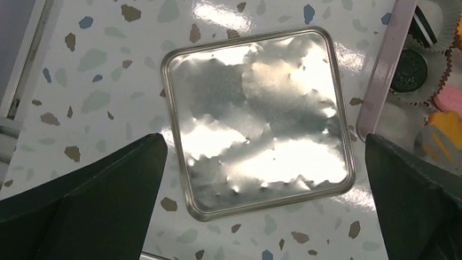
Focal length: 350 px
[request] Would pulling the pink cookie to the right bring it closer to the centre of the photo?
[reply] No
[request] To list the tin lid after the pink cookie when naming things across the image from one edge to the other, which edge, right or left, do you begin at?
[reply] Right
